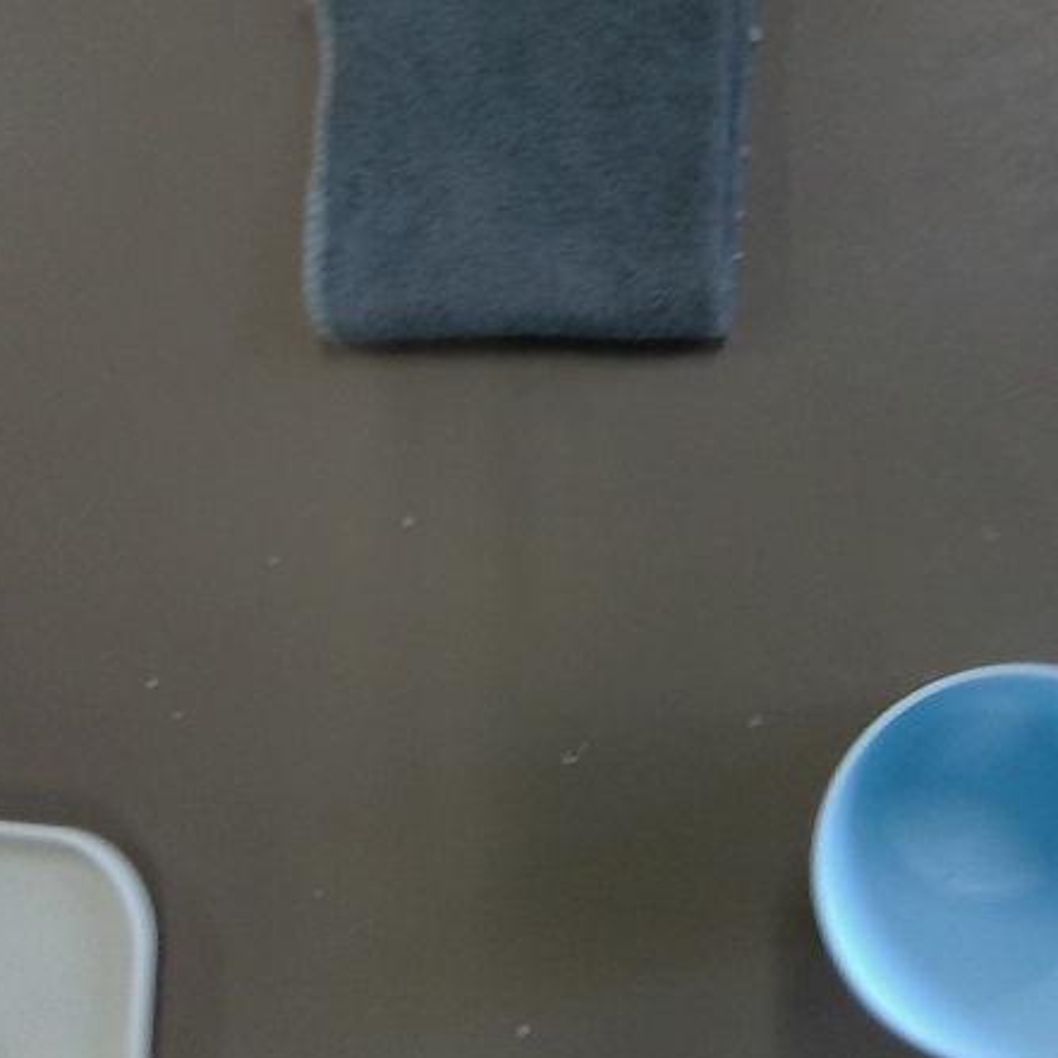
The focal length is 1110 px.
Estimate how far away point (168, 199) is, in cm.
34.4
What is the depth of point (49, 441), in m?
0.35
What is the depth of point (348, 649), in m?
0.33
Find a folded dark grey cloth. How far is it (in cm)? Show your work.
Location: (532, 168)
Endpoints: (312, 173), (740, 173)
Span in pixels = 740 - 312 = 428 px
Actual span ≈ 12.5 cm
Distance = focal length · actual span / span in pixels = 1110 · 12.5 / 428 = 32.4 cm
